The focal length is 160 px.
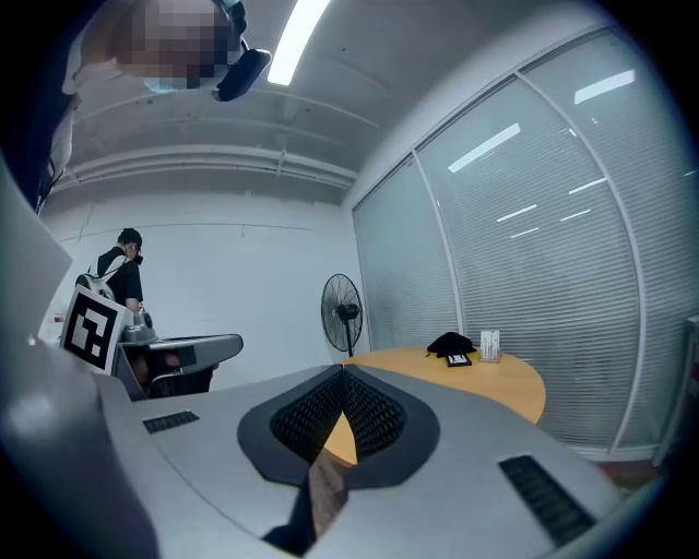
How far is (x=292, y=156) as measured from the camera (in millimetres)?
1583

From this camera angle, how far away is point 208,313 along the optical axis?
4.436 ft

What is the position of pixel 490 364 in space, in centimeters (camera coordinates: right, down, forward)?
(64.7, 38.8, 56.4)

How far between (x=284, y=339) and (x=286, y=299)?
43.1cm

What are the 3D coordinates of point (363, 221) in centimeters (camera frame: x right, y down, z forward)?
(18.2, -74.6, 204.9)

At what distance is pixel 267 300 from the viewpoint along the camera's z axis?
5.467 ft

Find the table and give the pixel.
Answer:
[492, 381]

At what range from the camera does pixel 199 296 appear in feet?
4.406

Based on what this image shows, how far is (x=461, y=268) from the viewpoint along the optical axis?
3.342ft

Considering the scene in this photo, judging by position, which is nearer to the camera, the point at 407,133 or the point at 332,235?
the point at 407,133

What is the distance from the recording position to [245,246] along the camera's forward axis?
5.505 feet

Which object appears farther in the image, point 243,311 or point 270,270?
point 270,270

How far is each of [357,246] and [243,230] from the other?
4.699 ft

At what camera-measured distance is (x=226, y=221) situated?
5.316 feet

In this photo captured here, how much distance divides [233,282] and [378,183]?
194.8 cm

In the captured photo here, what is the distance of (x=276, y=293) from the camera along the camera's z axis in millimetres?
1734

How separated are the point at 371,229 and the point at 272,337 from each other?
1645 millimetres
